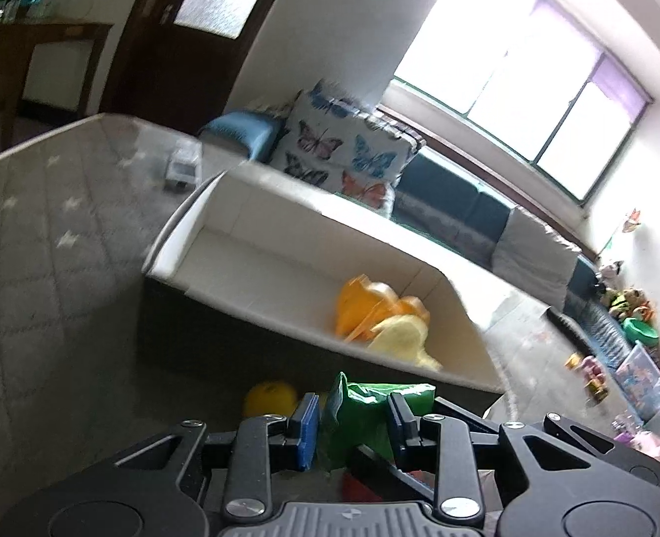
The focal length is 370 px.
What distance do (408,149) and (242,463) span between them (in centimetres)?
176.9

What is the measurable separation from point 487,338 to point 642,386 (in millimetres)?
1804

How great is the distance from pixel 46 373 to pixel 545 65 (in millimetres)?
3244

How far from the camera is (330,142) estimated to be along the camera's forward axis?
162.2 centimetres

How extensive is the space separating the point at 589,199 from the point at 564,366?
293.0 centimetres

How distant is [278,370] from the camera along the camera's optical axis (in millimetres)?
227

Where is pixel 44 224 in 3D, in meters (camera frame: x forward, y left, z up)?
(0.279, 0.280, 0.053)

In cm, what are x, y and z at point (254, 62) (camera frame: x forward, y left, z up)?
(178.4, 42.9, 115.2)

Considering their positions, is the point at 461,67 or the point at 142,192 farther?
the point at 461,67

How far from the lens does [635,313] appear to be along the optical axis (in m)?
1.791

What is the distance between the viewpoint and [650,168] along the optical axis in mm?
2015

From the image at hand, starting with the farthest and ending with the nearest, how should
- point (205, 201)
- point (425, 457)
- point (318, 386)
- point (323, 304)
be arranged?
1. point (323, 304)
2. point (205, 201)
3. point (318, 386)
4. point (425, 457)

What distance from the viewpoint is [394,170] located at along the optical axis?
66.79 inches

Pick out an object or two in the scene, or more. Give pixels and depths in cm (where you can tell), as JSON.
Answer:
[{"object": "grey quilted star mat", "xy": [29, 272]}, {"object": "green toy", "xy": [368, 414], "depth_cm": 13.2}, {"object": "clear bin", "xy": [642, 376]}, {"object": "butterfly cushion", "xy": [346, 149], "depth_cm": 163.4}, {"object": "yellow duck", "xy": [272, 397], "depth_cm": 20.9}]

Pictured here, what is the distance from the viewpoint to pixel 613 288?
2.072 meters

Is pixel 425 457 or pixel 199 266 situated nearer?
pixel 425 457

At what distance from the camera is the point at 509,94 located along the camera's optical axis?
239.2 centimetres

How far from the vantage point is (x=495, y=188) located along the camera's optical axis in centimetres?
232.5
